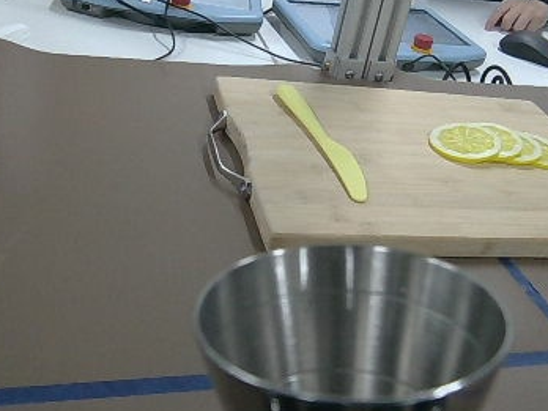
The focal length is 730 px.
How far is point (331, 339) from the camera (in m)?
0.145
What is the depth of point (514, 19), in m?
1.361
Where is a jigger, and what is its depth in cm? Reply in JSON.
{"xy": [353, 356], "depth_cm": 14.5}
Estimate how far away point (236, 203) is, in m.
0.508
